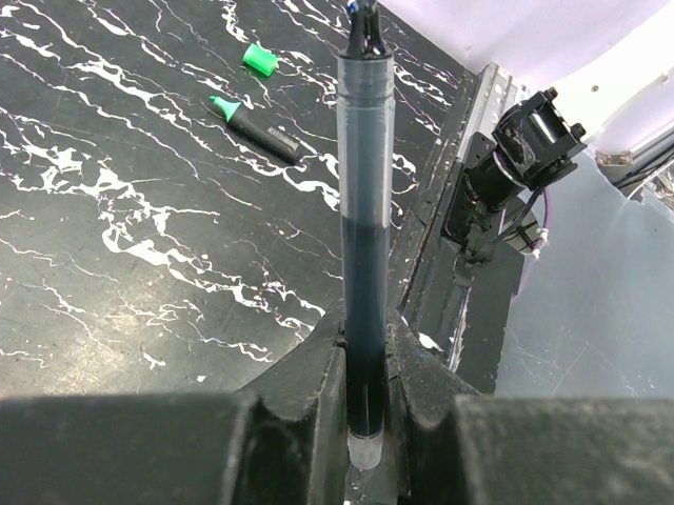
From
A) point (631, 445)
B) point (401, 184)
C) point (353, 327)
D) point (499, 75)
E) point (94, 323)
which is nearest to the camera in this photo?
point (631, 445)

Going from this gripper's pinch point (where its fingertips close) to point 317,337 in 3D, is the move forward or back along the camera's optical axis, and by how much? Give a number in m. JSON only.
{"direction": "back", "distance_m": 0.037}

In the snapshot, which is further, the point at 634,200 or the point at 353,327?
the point at 634,200

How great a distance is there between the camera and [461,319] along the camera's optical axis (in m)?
0.461

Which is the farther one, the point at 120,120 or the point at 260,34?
the point at 260,34

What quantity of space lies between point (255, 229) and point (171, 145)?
0.345ft

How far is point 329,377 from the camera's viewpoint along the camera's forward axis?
85 millimetres

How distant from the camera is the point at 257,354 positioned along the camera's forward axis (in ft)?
1.181

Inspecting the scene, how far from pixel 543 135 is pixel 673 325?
406 millimetres

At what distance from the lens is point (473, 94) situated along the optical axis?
0.673 metres

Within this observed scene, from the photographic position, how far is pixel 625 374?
0.535 metres

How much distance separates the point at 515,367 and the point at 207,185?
1.160 ft

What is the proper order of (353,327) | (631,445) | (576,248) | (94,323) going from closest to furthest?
(631,445)
(353,327)
(94,323)
(576,248)

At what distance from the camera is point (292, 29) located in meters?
0.559

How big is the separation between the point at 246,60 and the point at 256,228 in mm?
202

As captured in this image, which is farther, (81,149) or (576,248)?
(576,248)

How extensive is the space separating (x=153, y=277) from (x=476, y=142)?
1.473ft

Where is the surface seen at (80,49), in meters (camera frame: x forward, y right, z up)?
(0.420, -0.227, 0.180)

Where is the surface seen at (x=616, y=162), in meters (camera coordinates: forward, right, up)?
(0.734, 0.474, 0.153)

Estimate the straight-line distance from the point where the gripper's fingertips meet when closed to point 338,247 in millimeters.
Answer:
290

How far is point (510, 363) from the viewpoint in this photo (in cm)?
46.2

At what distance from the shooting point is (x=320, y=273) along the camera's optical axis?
41.7 cm

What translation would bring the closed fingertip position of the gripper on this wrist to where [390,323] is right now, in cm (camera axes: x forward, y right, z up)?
(-3.0, 0.5, 0.0)

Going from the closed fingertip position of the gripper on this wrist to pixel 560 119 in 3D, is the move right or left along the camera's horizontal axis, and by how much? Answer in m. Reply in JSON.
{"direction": "right", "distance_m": 0.214}

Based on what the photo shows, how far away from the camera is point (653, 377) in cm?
55.6

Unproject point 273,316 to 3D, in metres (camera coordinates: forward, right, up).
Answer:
(0.380, -0.052, -0.053)

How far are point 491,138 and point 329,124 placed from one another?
0.264 meters
